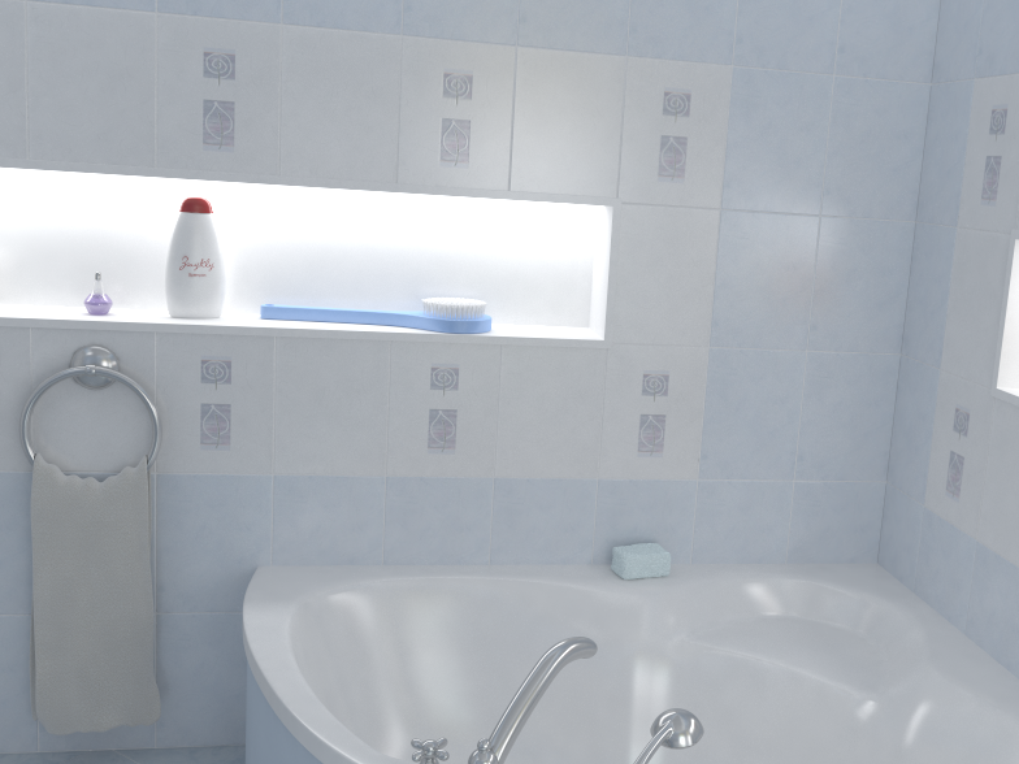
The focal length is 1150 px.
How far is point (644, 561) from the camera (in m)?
2.768
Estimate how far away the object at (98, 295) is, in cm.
258.5
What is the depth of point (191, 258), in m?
2.595
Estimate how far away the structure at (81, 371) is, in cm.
251.6
